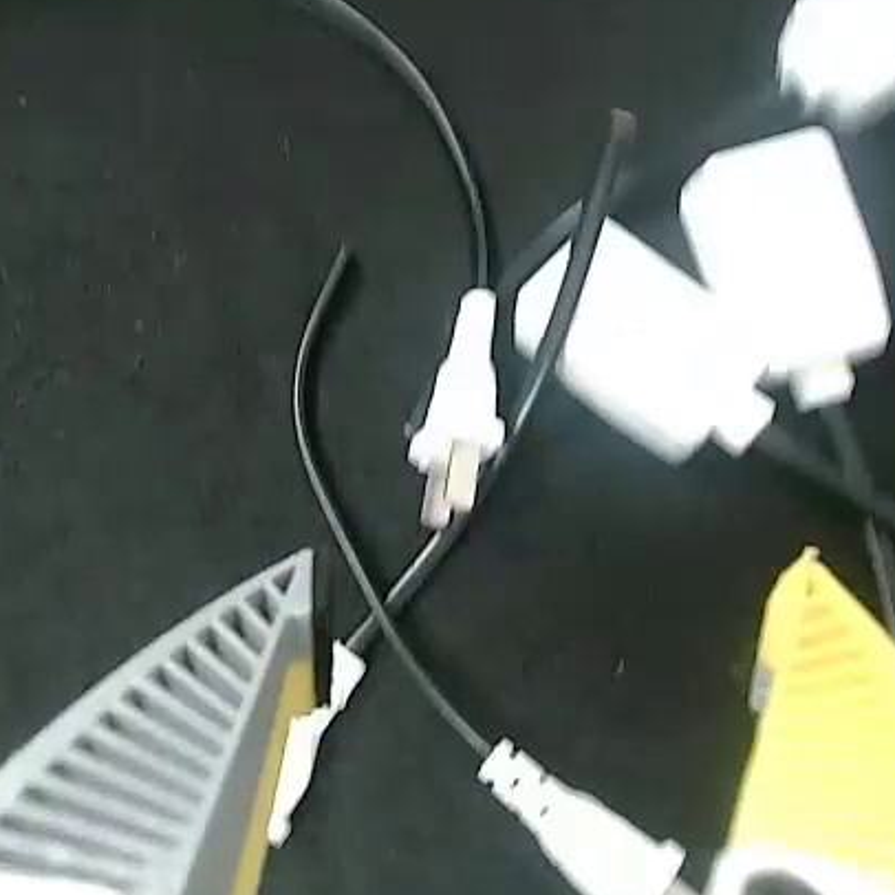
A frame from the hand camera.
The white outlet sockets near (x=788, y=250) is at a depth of 8.5 in.
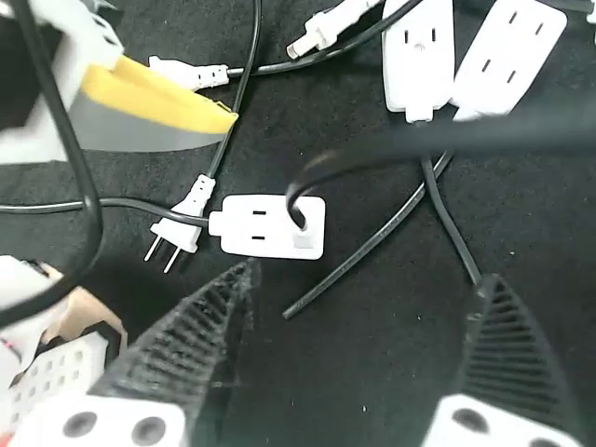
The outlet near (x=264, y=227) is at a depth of 7.9 in.
